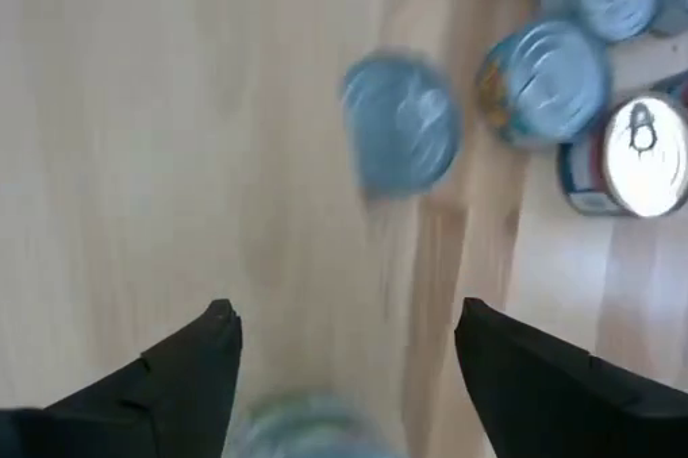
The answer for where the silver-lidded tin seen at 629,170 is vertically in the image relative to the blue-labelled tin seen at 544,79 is down.
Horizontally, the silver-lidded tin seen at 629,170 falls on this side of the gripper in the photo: right
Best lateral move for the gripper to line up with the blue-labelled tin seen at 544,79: right.
